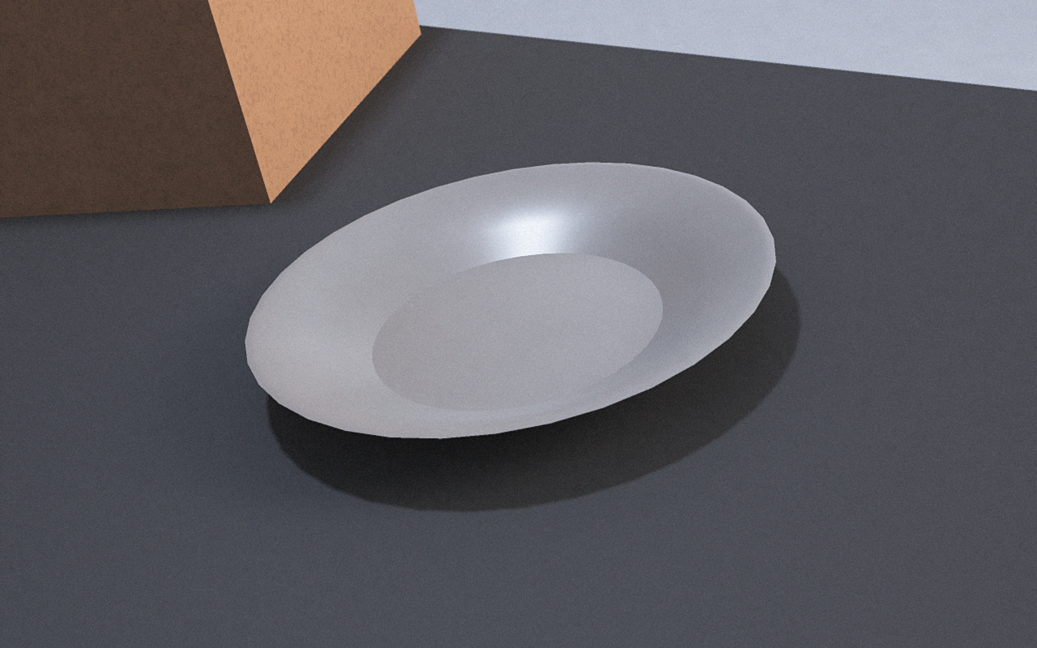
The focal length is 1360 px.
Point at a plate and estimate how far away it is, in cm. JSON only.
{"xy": [510, 300], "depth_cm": 45.5}
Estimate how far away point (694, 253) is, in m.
0.444
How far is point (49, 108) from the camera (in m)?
0.578
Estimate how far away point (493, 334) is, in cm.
43.8
